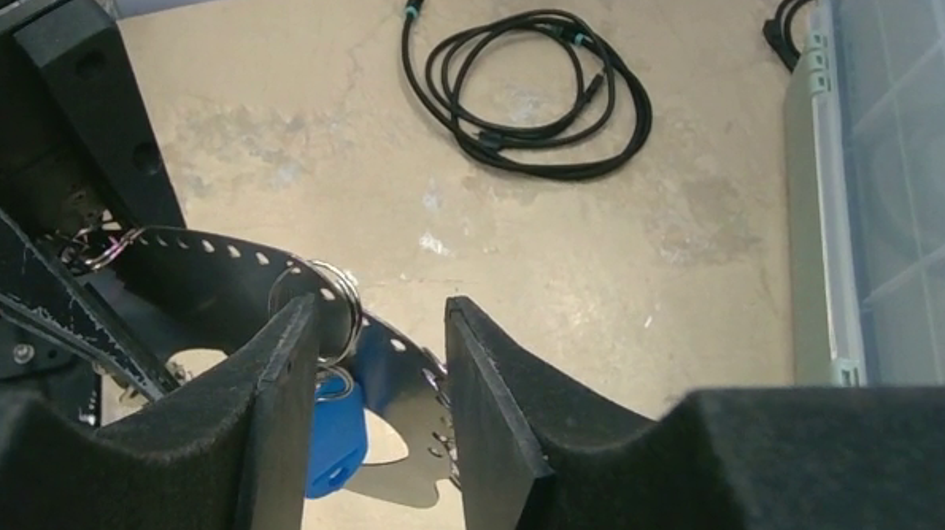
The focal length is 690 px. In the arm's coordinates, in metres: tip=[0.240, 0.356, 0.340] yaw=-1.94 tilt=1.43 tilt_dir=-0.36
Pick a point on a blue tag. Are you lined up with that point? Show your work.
Blue tag: at (337, 449)
Where the gripper would land if lowered straight down: (412, 519)
Gap right in the image ≈ -0.013 m
Gap up in the image ≈ -0.022 m (measured parallel to the ground, though from here the point appears above the landing spot)
Image right, in the arm's axes = (cos(yaw), sin(yaw)) = (cos(-1.94), sin(-1.94)) = (-0.361, -0.933)
Image up, in the arm's axes = (-sin(yaw), cos(yaw)) = (0.933, -0.361)
Move = gap right · image right + gap up · image up = -0.013 · (-0.361, -0.933) + (-0.022) · (0.933, -0.361) = (-0.016, 0.020) m
Target = tip + move = (0.240, 0.356) + (-0.016, 0.020) = (0.224, 0.376) m
Length of the move = √((-0.016)² + 0.020²) = 0.026 m
Lined up (within 0.02 m)? 0.026 ≥ 0.02, so no
